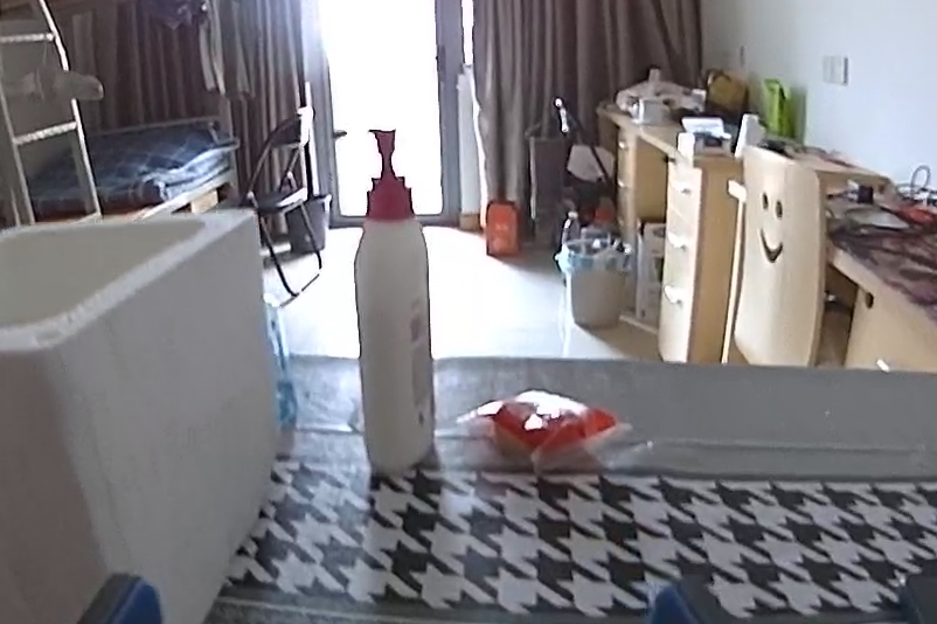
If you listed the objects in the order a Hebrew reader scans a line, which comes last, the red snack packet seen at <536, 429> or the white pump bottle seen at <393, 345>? the white pump bottle
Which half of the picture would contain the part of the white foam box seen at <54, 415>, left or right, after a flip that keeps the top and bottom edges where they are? right
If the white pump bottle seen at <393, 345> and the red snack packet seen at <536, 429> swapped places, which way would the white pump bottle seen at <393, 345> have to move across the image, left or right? right
